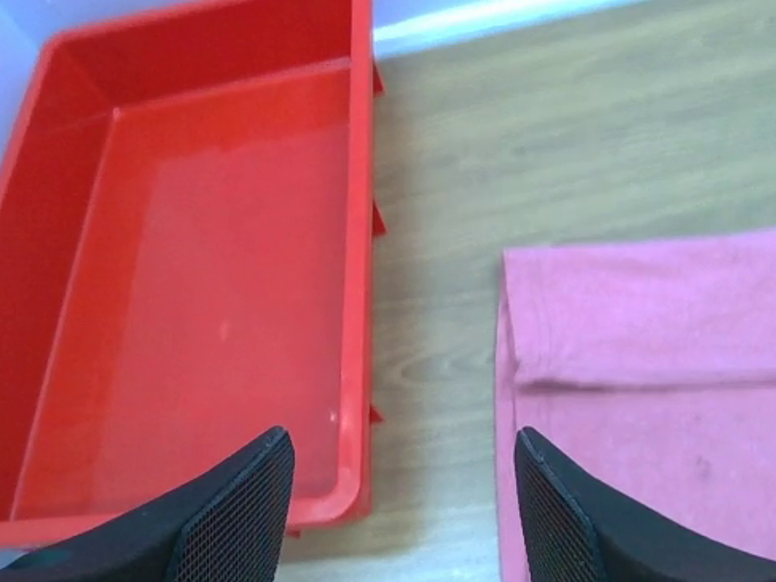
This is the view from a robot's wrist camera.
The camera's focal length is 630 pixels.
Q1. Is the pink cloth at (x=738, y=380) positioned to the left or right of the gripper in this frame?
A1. Right

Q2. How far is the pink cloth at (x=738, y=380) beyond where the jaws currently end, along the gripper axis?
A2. Approximately 143 mm

